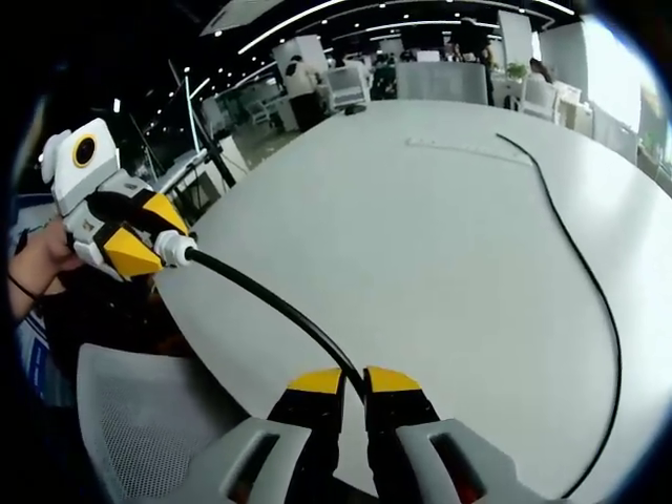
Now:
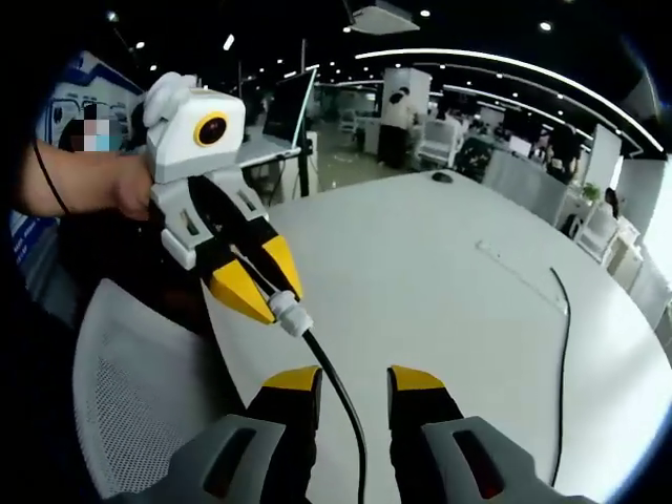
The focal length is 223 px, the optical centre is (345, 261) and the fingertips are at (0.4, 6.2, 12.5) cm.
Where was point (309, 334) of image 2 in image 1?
[199, 255]
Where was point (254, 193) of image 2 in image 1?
[138, 180]
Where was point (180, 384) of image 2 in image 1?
[182, 409]
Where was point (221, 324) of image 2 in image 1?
[191, 333]
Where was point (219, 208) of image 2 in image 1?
[111, 204]
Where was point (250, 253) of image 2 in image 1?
[136, 220]
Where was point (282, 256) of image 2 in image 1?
[162, 207]
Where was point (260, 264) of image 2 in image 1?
[146, 223]
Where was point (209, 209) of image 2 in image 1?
[104, 210]
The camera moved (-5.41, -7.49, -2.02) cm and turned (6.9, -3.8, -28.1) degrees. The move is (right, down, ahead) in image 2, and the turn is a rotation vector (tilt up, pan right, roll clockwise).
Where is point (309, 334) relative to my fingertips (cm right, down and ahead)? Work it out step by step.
Same point in image 1: (199, 255)
Lens distortion: too large to triangulate
Estimated depth: about 13.7 cm
Right of the camera: about -2.3 cm
Down from the camera: about 4.7 cm
Offset = (right, down, depth) - fingertips = (-2.3, 4.7, 13.7) - (0.4, 6.2, 12.5) = (-2.7, -1.5, 1.2) cm
Is that point where the fingertips would close? maybe
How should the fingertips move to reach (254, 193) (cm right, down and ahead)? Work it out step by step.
Same point in image 1: (138, 180)
Lens distortion: too large to triangulate
Estimated depth: about 16.0 cm
Right of the camera: about -7.2 cm
Down from the camera: about -5.3 cm
Offset = (right, down, depth) - fingertips = (-7.2, -5.3, 16.0) - (0.4, 6.2, 12.5) = (-7.6, -11.5, 3.5) cm
Is that point where the fingertips would close? no
